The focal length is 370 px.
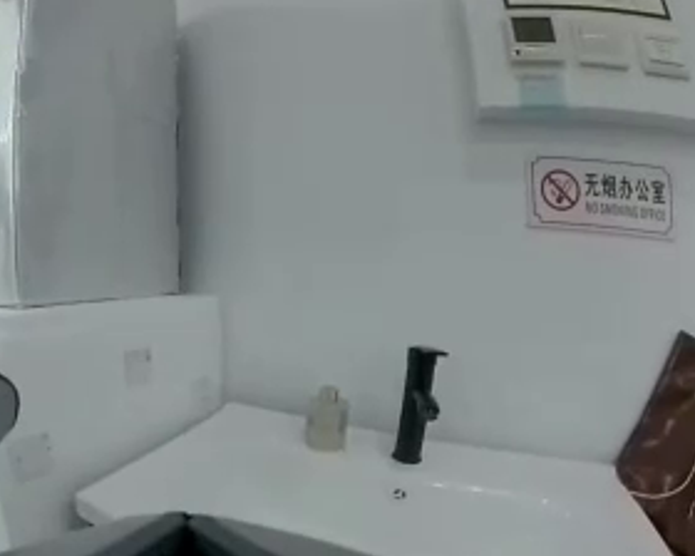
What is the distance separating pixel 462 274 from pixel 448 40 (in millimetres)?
400

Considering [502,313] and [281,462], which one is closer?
[281,462]

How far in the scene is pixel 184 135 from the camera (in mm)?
749

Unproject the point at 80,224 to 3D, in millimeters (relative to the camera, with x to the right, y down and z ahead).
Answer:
(-370, -91, 446)

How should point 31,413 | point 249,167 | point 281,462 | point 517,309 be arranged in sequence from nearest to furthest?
1. point 31,413
2. point 281,462
3. point 517,309
4. point 249,167

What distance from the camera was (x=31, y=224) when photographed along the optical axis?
36.2cm

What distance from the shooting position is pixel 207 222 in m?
0.738

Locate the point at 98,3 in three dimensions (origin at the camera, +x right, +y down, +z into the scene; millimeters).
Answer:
(-356, -482, 470)

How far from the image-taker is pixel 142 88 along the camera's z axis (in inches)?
22.98

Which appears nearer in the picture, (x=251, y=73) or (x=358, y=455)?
(x=358, y=455)

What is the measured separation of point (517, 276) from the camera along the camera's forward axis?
0.636 metres

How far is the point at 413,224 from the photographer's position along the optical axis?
66.9 centimetres

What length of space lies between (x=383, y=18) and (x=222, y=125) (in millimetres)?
371

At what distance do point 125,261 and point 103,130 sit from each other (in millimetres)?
219

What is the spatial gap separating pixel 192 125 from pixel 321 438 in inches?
26.59

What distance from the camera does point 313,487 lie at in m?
0.450

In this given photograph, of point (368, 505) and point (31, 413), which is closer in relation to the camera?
point (31, 413)

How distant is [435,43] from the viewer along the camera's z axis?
661 millimetres

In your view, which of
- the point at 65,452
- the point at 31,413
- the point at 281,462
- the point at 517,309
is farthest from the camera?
the point at 517,309

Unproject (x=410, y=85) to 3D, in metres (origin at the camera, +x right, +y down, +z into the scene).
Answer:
(0.124, -0.331, 0.670)

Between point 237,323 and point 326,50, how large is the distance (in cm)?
55.7

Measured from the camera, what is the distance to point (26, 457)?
0.281 meters

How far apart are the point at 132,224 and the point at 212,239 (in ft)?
0.645
